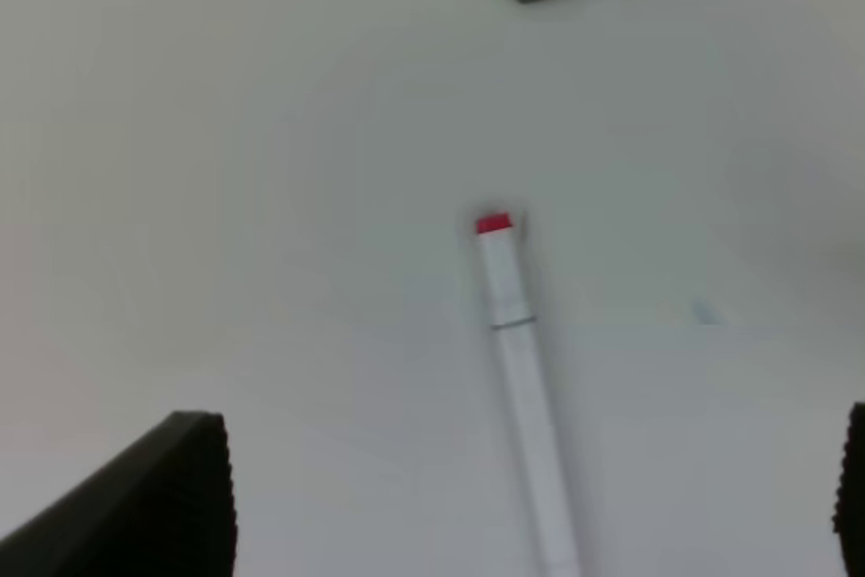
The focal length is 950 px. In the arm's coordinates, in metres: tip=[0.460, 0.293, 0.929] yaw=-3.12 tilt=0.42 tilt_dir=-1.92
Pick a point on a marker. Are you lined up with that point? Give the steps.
Marker: at (520, 372)
Spot straight below the gripper: (425, 282)
Error right in the picture ≈ 0.032 m
Error up in the picture ≈ -0.033 m
Picture right, in the arm's axes = (cos(yaw), sin(yaw)) = (cos(-3.12), sin(-3.12)) = (-1.000, -0.022)
Picture up, in the arm's axes = (-sin(yaw), cos(yaw)) = (0.022, -1.000)
Move = error right × picture right + error up × picture up = 0.032 × (-1.000, -0.022) + (-0.033) × (0.022, -1.000) = (-0.033, 0.032) m
Goal = tip + move = (0.460, 0.293) + (-0.033, 0.032) = (0.427, 0.325) m
Length of the move = √((-0.033)² + 0.032²) = 0.046 m
Lined up (within 0.02 m)? 0.046 ≥ 0.02, so no
